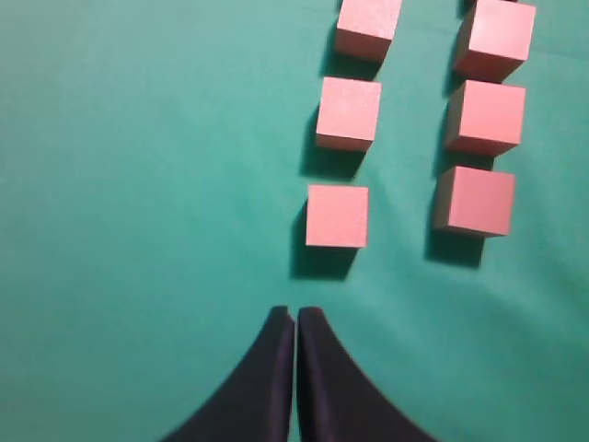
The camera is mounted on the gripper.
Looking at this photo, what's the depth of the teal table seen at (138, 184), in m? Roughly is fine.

0.26 meters

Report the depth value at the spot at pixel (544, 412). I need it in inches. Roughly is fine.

10 inches

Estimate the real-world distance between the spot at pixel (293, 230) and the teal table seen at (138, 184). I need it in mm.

92 millimeters

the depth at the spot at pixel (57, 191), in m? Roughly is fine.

0.26 meters

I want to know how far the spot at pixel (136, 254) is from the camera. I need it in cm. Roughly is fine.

25 centimeters

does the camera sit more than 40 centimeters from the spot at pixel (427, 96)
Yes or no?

no

